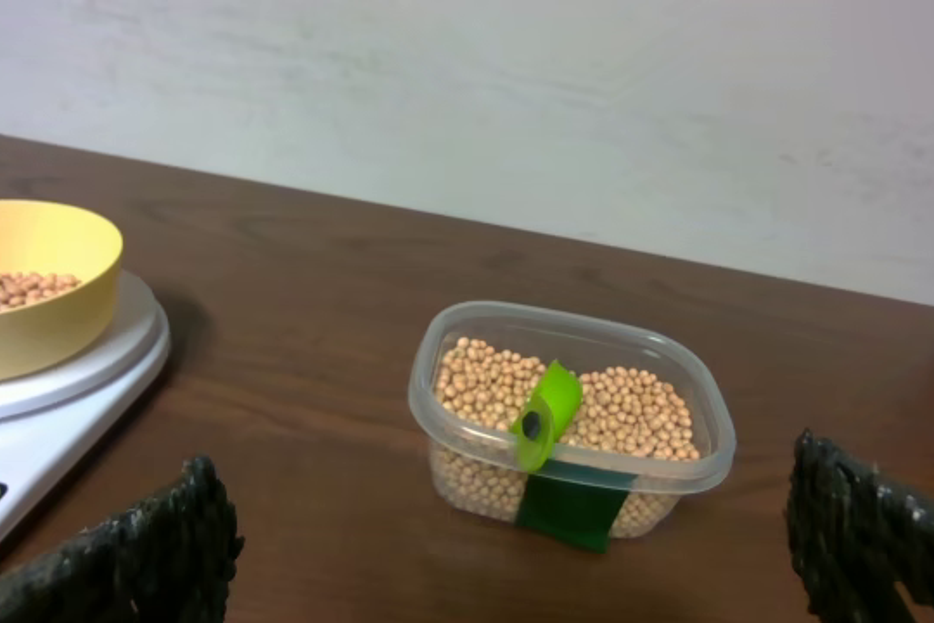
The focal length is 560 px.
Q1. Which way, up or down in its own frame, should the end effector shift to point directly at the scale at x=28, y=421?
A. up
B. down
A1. B

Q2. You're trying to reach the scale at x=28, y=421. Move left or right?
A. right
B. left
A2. B

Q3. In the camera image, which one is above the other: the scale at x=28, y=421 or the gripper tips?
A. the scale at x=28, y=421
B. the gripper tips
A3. A

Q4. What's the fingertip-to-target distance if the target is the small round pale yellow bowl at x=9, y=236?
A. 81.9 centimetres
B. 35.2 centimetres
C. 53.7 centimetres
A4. B

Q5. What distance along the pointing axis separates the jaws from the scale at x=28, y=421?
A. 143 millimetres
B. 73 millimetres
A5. A

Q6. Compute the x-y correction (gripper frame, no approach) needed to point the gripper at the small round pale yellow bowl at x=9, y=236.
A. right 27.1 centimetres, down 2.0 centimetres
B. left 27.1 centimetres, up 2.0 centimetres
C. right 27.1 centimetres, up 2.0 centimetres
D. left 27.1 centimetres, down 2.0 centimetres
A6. D

